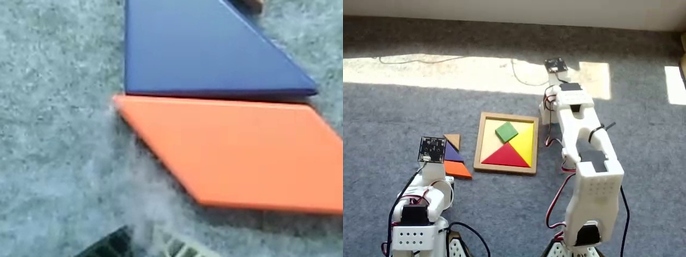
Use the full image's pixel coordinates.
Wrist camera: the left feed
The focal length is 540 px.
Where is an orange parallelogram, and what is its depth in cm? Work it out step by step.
Location: (258, 156)
Endpoints: (256, 210), (263, 102)
Apparent size = √((263 − 256)² + (210 − 102)²) = 108 px
Physical size ≈ 2.5 cm
Distance = focal length × physical size ÷ apparent size = 540 × 2.5 ÷ 108 = 12.5 cm
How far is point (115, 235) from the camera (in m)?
0.126
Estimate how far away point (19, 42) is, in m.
0.141
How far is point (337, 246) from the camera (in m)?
0.131
